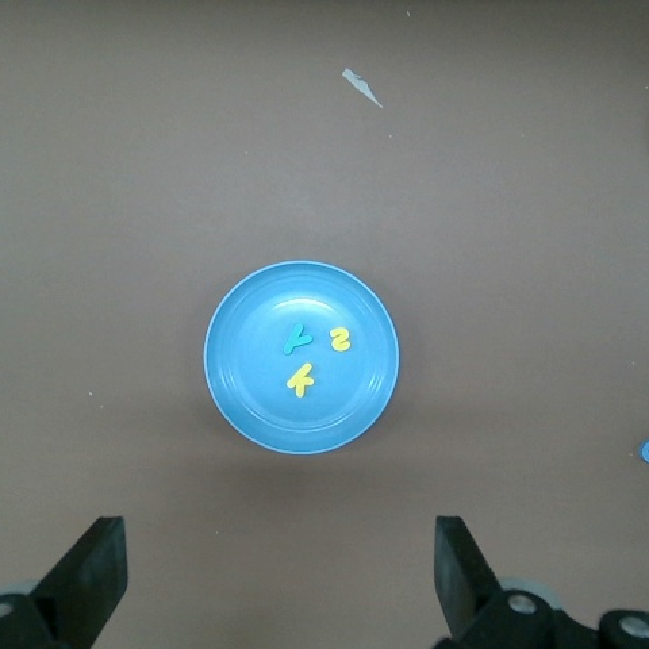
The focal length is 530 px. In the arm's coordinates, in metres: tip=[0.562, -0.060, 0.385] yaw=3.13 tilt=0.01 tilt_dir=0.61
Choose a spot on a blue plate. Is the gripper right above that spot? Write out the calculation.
Blue plate: at (300, 354)
Going straight down, the gripper lands at: (309, 355)
Error right in the picture ≈ -0.009 m
Error up in the picture ≈ 0.001 m
Picture right, in the arm's axes = (cos(yaw), sin(yaw)) = (cos(3.13), sin(3.13)) = (-1.000, 0.012)
Picture up, in the arm's axes = (-sin(yaw), cos(yaw)) = (-0.012, -1.000)
Move = error right · picture right + error up · picture up = -0.009 · (-1.000, 0.012) + 0.001 · (-0.012, -1.000) = (0.009, -0.001) m
Goal = tip + move = (0.562, -0.060) + (0.009, -0.001) = (0.571, -0.061) m
Distance to move = √(0.009² + (-0.001)²) = 0.009 m
Lined up (within 0.02 m)? 0.009 < 0.02, so yes
